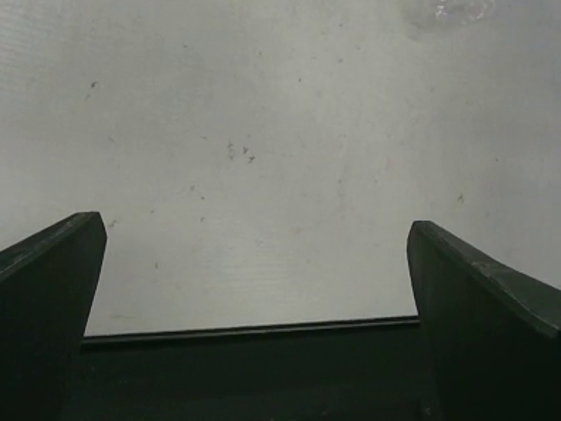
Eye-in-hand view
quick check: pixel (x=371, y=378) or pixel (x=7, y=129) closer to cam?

pixel (x=7, y=129)

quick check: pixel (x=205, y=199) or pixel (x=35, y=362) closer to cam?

pixel (x=35, y=362)

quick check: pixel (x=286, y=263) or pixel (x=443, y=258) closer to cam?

pixel (x=443, y=258)

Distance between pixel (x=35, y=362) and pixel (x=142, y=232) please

23.3 centimetres

